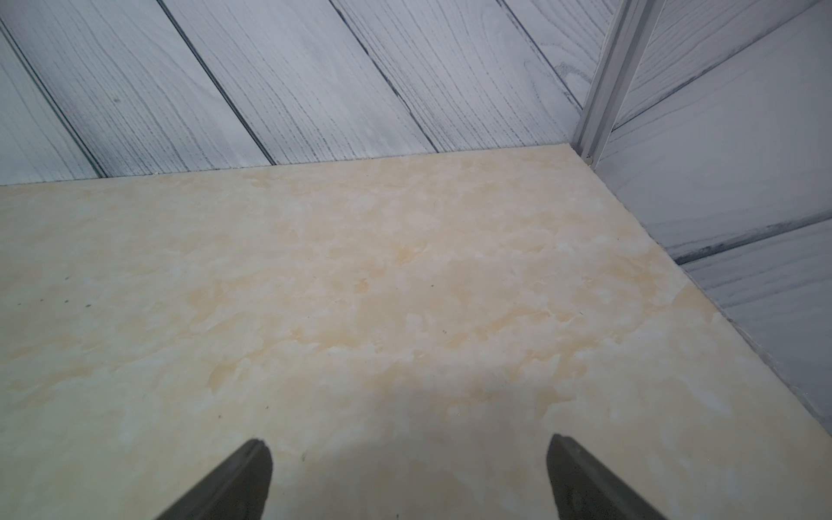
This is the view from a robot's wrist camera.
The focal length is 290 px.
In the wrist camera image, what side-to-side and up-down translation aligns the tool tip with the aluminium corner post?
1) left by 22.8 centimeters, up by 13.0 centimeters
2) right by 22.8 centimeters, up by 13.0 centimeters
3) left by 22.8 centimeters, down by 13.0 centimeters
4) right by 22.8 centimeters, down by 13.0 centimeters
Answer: 2) right by 22.8 centimeters, up by 13.0 centimeters
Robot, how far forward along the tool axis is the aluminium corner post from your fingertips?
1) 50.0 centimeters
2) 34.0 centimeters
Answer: 2) 34.0 centimeters
